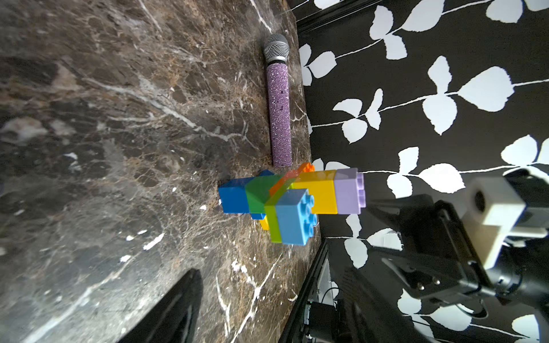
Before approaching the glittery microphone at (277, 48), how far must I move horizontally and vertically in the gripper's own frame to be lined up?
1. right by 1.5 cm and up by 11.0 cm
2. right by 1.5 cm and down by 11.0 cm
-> 1
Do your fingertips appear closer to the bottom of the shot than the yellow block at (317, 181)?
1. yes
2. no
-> 1
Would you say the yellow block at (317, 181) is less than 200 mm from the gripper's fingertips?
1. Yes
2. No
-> 1
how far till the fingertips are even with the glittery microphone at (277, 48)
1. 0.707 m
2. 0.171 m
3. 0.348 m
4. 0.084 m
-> 3
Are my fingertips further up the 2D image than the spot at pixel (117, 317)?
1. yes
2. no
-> 1
